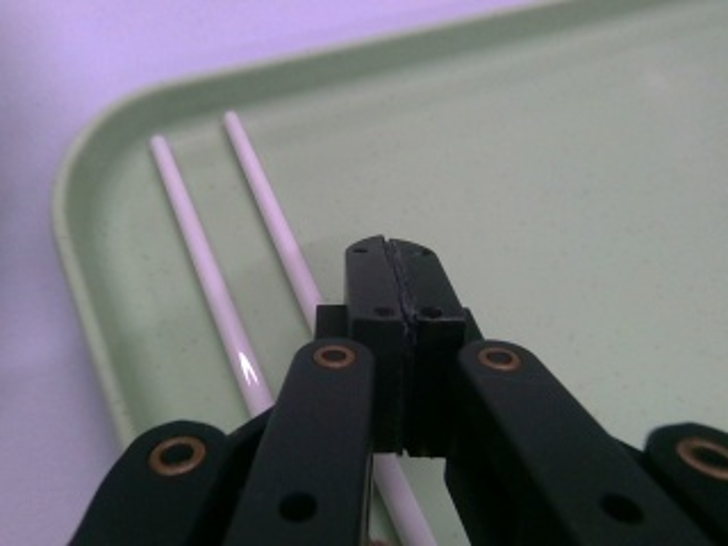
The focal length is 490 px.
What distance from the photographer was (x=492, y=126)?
0.149 metres

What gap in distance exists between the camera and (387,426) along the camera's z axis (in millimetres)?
77

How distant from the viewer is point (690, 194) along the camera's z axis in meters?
0.156

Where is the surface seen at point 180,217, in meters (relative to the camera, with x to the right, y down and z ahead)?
(-0.042, -0.013, 0.110)

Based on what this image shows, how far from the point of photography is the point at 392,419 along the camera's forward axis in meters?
0.077

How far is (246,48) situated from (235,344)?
9.4cm

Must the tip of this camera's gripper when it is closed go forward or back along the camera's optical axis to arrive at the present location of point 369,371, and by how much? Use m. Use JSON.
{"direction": "back", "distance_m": 0.045}

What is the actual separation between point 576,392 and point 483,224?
4.7 cm

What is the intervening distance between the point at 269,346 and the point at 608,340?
8.4 cm

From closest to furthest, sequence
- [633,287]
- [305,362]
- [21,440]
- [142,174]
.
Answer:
[305,362] < [21,440] < [142,174] < [633,287]

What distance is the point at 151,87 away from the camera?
4.47 inches

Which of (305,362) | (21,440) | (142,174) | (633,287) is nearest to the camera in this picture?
(305,362)

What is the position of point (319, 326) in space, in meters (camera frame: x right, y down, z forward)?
(-0.008, 0.009, 0.084)

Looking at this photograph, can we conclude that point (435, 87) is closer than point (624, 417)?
No

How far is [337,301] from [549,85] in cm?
10.7

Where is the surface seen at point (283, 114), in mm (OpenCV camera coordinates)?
(-22, -42, 131)

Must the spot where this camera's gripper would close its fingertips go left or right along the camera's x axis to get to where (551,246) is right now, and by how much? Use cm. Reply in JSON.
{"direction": "right", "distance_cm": 4.6}

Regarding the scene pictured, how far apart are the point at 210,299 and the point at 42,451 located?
0.044 m

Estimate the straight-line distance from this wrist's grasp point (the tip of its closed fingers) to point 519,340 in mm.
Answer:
35

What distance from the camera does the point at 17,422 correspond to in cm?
9.3

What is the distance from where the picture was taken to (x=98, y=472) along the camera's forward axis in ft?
0.305

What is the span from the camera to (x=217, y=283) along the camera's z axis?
0.105 meters

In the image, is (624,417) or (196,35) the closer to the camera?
(624,417)

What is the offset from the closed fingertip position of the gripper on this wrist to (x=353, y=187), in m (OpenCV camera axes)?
(-0.007, -0.028, 0.014)

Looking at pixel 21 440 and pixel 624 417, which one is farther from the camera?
pixel 624 417

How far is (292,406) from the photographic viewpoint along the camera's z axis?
6.0 cm

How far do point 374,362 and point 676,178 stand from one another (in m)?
0.137
